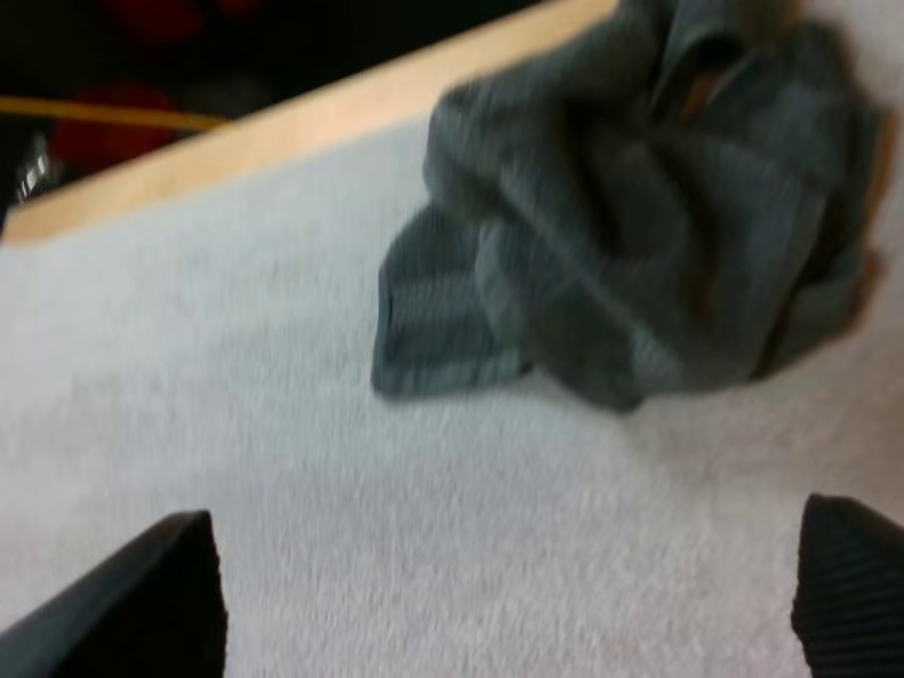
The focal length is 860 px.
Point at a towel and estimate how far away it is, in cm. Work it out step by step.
Location: (650, 212)
Opposite edges: (428, 191), (864, 215)
Size in pixels = sqrt((864 - 428)^2 + (215 - 191)^2) = 437 px
True size: about 20.8 cm
Depth = focal length * true size / size in pixels = 860 * 20.8 / 437 = 40.9 cm
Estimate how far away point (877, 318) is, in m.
0.38
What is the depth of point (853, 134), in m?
0.39
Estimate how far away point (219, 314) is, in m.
0.63
